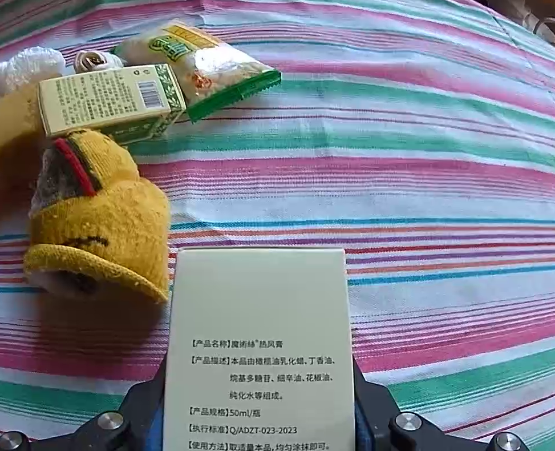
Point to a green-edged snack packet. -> (202, 65)
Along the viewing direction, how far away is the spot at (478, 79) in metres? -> 0.237
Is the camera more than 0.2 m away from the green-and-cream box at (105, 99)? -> no
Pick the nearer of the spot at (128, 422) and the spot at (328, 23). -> spot at (128, 422)
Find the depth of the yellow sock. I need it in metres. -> 0.113
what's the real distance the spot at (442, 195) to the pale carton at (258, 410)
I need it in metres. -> 0.153
